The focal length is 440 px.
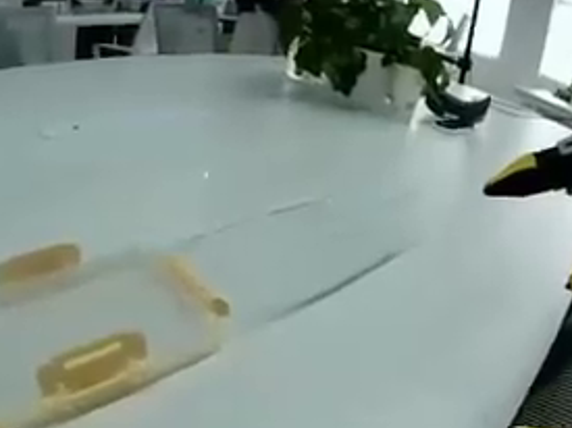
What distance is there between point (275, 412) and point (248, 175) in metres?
0.308

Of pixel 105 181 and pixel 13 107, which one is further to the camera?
pixel 13 107

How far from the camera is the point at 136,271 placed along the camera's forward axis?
30.2 cm

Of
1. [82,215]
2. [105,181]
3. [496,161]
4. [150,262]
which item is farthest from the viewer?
[496,161]

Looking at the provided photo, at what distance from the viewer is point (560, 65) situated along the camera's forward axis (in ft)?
14.613

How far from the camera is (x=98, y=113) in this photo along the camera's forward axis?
627 millimetres

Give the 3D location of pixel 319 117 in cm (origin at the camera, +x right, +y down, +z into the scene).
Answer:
(5.9, -17.1, 76.9)

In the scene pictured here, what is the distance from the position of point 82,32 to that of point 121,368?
3478 millimetres

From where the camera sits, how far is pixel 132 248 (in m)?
0.325

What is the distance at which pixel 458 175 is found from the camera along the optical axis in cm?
61.2

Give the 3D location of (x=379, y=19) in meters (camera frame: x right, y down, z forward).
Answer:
(0.183, -0.382, 0.794)

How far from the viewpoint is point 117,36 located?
3.092 metres

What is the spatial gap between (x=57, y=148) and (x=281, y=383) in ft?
1.355

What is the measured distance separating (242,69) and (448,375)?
3.330 feet

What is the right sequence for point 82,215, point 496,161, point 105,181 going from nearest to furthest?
point 82,215, point 105,181, point 496,161

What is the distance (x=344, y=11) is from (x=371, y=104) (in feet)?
0.676

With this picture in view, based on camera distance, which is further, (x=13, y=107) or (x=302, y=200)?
(x=13, y=107)

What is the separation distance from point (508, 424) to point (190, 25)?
252.0cm

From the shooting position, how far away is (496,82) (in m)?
5.029

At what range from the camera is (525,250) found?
431 mm

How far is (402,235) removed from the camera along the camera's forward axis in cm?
41.4

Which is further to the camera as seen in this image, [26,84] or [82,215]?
[26,84]

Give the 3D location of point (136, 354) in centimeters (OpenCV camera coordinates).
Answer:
(-7.6, 7.1, 20.7)
